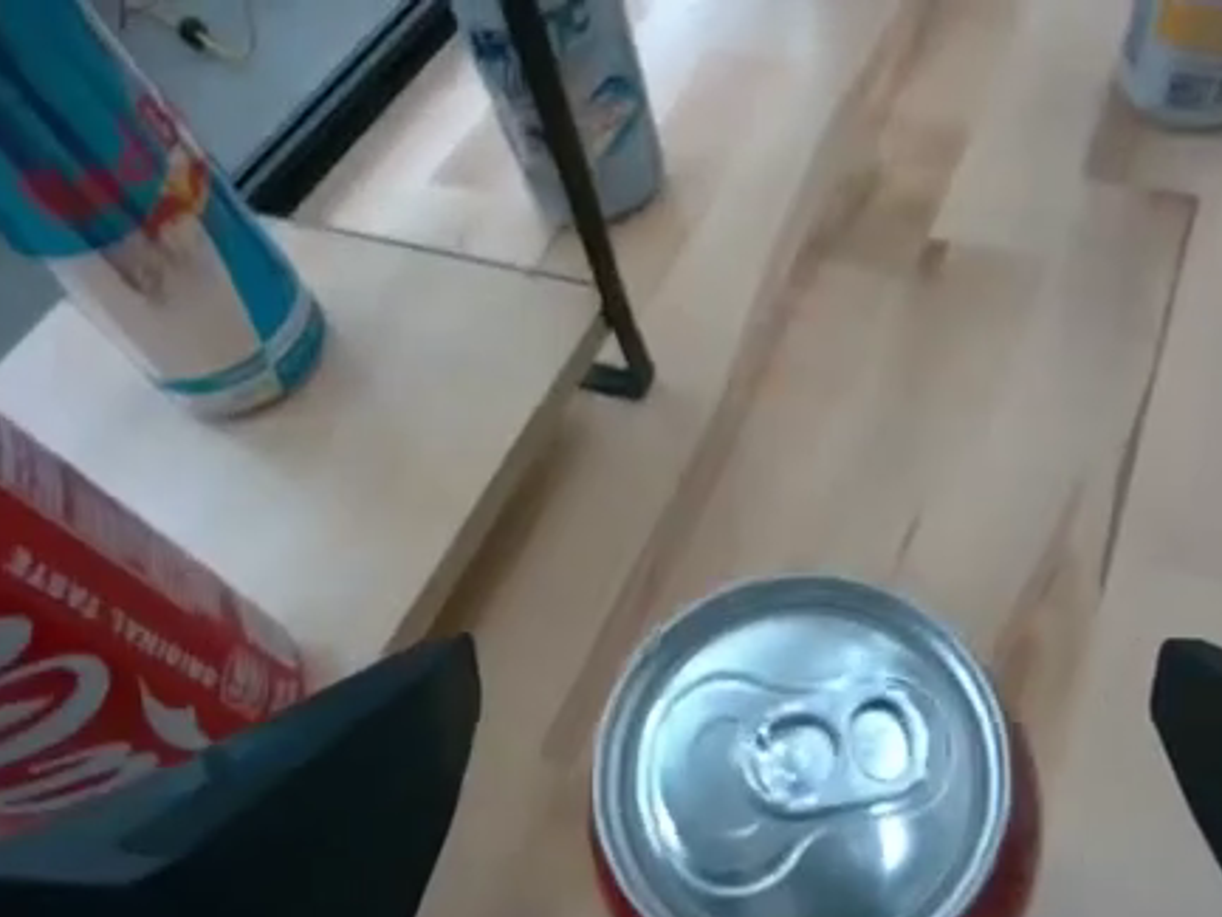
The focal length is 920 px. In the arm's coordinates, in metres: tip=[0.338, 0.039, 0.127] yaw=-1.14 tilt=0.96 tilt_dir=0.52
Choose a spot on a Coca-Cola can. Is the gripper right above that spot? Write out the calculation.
Coca-Cola can: pixel (819, 805)
Going straight down, the gripper lands at: (826, 718)
Error right in the picture: about -0.001 m
Error up in the picture: about -0.012 m
Picture right, in the arm's axes = (cos(yaw), sin(yaw)) = (cos(-1.14), sin(-1.14)) = (0.418, -0.909)
Picture up, in the arm's axes = (-sin(yaw), cos(yaw)) = (0.909, 0.418)
Move = error right * picture right + error up * picture up = -0.001 * (0.418, -0.909) + (-0.012) * (0.909, 0.418) = (-0.011, -0.004) m
Goal = tip + move = (0.338, 0.039) + (-0.011, -0.004) = (0.327, 0.035) m
Distance to move = sqrt((-0.011)^2 + (-0.004)^2) = 0.012 m
Lined up (within 0.02 m)? 0.012 < 0.02, so yes
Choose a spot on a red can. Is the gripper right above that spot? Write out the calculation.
Red can: pixel (46, 658)
Going straight down, the gripper lands at: (826, 718)
Error right in the picture: about -0.124 m
Error up in the picture: about 0.017 m
Picture right, in the arm's axes = (cos(yaw), sin(yaw)) = (cos(-1.14), sin(-1.14)) = (0.418, -0.909)
Picture up, in the arm's axes = (-sin(yaw), cos(yaw)) = (0.909, 0.418)
Move = error right * picture right + error up * picture up = -0.124 * (0.418, -0.909) + 0.017 * (0.909, 0.418) = (-0.036, 0.120) m
Goal = tip + move = (0.338, 0.039) + (-0.036, 0.120) = (0.302, 0.159) m
Distance to move = sqrt((-0.036)^2 + 0.120^2) = 0.125 m
Lined up (within 0.02 m)? 0.125 >= 0.02, so no
